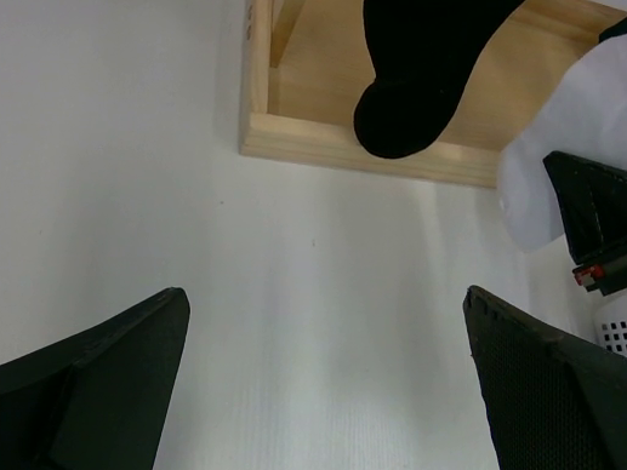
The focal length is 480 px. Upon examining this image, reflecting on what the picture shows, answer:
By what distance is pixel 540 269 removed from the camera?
0.484 meters

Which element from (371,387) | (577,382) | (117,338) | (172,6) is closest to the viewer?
(577,382)

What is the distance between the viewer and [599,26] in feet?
1.882

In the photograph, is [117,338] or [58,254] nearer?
[117,338]

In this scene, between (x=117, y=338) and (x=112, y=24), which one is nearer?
(x=117, y=338)

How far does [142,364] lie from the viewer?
0.116 m

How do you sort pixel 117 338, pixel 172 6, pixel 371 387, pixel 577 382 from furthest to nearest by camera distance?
pixel 172 6, pixel 371 387, pixel 117 338, pixel 577 382

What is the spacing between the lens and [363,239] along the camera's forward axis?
0.433 metres

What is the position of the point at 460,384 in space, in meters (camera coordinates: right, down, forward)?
(0.132, 0.135, 0.423)

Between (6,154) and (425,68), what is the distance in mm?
315

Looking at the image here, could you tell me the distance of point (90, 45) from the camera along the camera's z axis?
40.6 centimetres

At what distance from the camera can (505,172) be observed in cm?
36.7

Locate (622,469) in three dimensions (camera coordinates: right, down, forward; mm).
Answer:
(45, 34, 68)

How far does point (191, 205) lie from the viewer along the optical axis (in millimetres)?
394

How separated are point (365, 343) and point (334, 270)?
0.224 ft

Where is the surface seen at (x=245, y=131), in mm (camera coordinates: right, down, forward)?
(-56, -85, 391)

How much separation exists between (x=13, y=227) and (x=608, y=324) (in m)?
0.532

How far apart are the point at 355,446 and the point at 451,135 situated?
0.318 m

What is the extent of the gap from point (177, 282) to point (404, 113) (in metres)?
0.216

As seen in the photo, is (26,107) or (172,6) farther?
(172,6)

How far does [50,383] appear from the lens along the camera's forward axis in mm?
79

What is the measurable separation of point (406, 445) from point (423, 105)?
274 millimetres

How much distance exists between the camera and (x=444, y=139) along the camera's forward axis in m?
0.489
